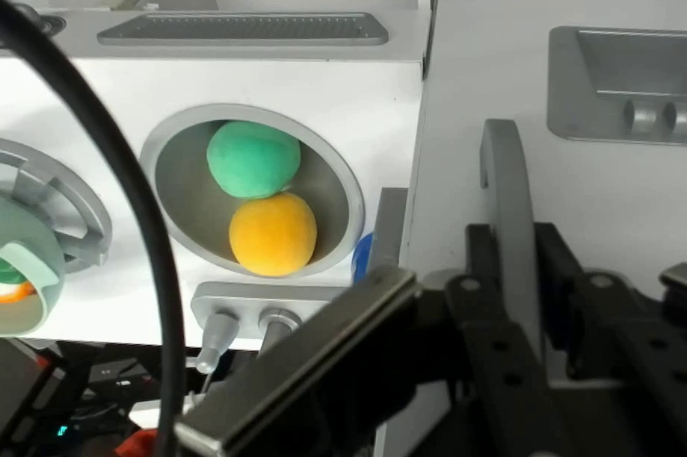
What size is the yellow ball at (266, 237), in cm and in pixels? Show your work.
Physical size ≈ 6.5 cm
Endpoints: (231, 247), (316, 225)
Size in the image = √((316 − 231)² + (247 − 225)²) = 88 px
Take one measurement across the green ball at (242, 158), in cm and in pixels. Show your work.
Physical size ≈ 6.2 cm
Endpoints: (207, 150), (295, 172)
Size in the image = √((295 − 207)² + (172 − 150)²) = 91 px
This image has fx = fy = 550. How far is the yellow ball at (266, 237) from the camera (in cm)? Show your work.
Depth = focal length × physical size / size in the image = 550 × 6.5 / 88 = 40.6 cm
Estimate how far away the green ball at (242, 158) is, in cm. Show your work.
Depth = focal length × physical size / size in the image = 550 × 6.2 / 91 = 37.5 cm
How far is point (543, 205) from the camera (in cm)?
22.1
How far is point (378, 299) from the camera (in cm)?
11.4
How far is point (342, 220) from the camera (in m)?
0.402
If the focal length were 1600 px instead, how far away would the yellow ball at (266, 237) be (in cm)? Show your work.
Depth = focal length × physical size / size in the image = 1600 × 6.5 / 88 = 118.2 cm
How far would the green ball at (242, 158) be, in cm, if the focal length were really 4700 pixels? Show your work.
Depth = focal length × physical size / size in the image = 4700 × 6.2 / 91 = 320.2 cm
